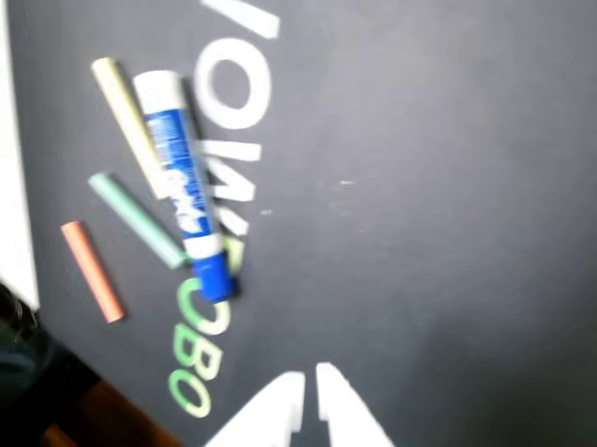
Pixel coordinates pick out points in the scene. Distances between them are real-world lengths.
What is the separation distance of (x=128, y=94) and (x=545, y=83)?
194 mm

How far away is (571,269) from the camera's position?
114 millimetres

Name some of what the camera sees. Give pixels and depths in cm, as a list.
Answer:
- blue marker (182,182): 16.1 cm

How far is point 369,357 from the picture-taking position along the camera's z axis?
0.528 ft

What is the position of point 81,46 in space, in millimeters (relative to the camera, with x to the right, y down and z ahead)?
(-127, -107, 189)

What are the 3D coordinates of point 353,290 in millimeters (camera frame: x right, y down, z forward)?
(27, 30, 155)

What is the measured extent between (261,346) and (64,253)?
0.621ft

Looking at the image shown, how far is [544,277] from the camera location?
0.12 metres

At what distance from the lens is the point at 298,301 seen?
0.17 m

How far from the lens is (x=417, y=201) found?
0.13 m

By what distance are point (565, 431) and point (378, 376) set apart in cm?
7.8

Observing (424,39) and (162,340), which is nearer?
(424,39)

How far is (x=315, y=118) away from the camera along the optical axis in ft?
0.46

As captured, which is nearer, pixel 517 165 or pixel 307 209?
pixel 517 165

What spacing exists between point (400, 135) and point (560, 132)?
0.05 m

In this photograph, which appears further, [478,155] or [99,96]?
[99,96]

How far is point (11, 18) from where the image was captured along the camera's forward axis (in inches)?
8.39

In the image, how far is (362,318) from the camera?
15.7cm
